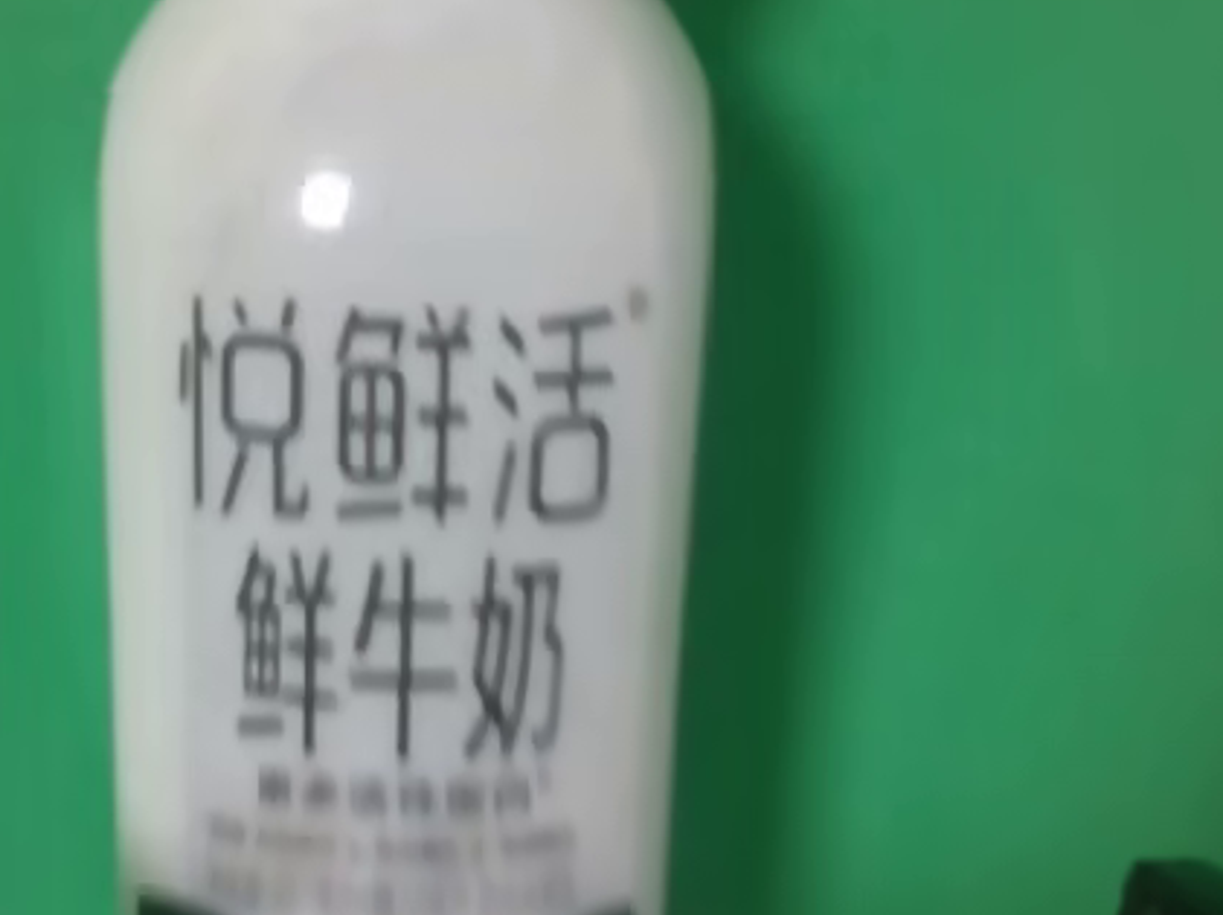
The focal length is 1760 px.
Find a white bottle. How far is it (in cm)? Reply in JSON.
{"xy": [405, 219], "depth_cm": 14.6}
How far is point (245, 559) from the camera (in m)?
0.15
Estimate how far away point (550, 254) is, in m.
0.15
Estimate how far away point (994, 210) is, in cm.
20.7
